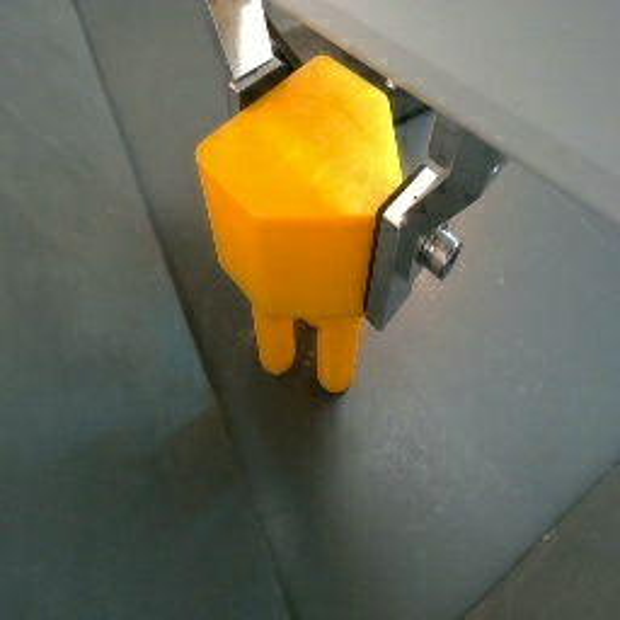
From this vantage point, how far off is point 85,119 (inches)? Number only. 9.6
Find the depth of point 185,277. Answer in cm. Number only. 22.6
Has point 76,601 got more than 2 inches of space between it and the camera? Yes.
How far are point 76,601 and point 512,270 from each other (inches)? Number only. 9.5
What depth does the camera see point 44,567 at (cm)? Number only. 10.4
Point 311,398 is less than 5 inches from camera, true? No.
